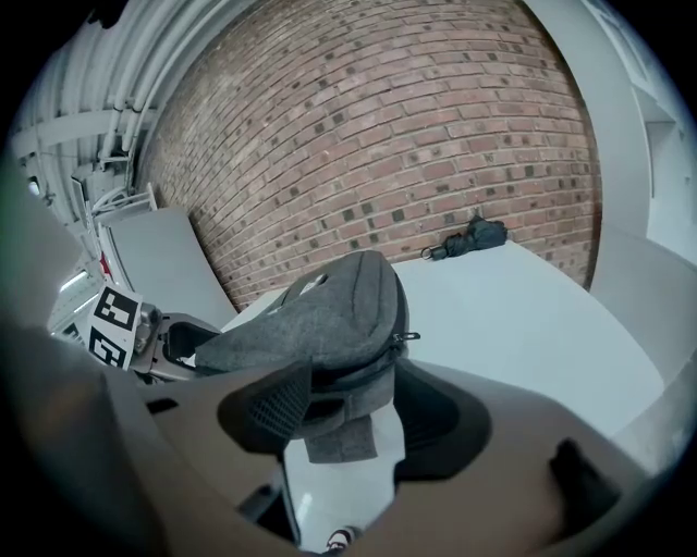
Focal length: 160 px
Operator: What distance separates pixel (346, 166) from the camera? (in cm) Digits only.
Robot: 53.4
Operator: Is pixel (356, 248) more remote from the camera than pixel (478, 292)? Return a boolean.
Robot: true
Operator: Give me the range from the camera to pixel (317, 262). (in cm) Digits only.
Robot: 75.4
Operator: Could you estimate how far pixel (255, 187) is from the camera? (in cm) Digits only.
Robot: 64.9
Operator: Can you tell how far pixel (318, 171) is from the camera? (in cm) Digits only.
Robot: 56.2
Operator: How far is pixel (500, 292) from me, looking through this camera? (in cm) Digits only.
Robot: 29.9
